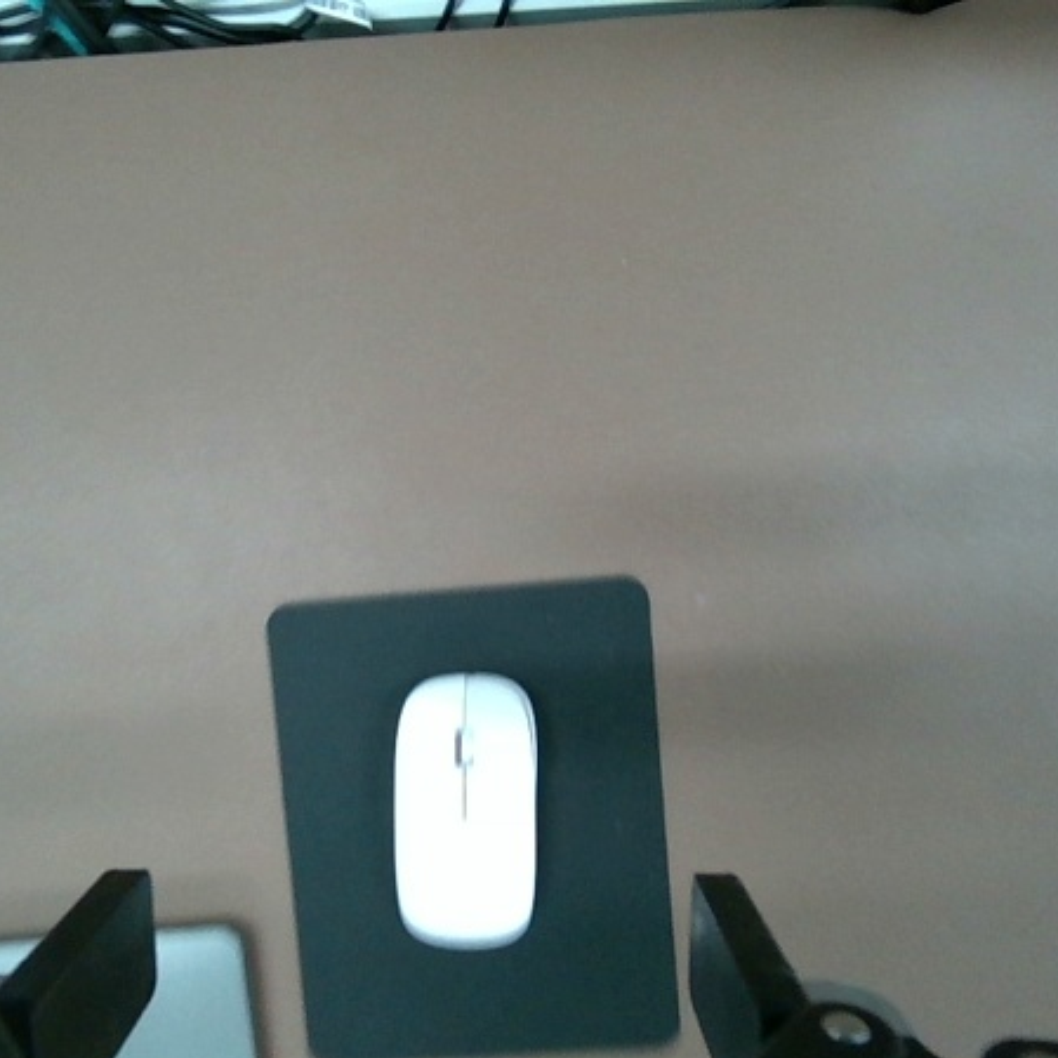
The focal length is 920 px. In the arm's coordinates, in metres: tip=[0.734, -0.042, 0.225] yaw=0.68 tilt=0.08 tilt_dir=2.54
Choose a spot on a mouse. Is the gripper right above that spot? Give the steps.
Mouse: at (467, 743)
Spot straight below the gripper: (466, 727)
Offset right in the image ≈ 0.000 m
Offset up in the image ≈ -0.006 m
Image right, in the arm's axes = (cos(yaw), sin(yaw)) = (cos(0.68), sin(0.68)) = (0.778, 0.629)
Image up, in the arm's axes = (-sin(yaw), cos(yaw)) = (-0.629, 0.778)
Move = offset right * image right + offset up * image up = 0.000 * (0.778, 0.629) + (-0.006) * (-0.629, 0.778) = (0.004, -0.005) m
Target = tip + move = (0.734, -0.042) + (0.004, -0.005) = (0.738, -0.047) m
Distance to move = sqrt(0.004^2 + (-0.005)^2) = 0.006 m
Lined up (within 0.02 m)? 0.006 < 0.02, so yes
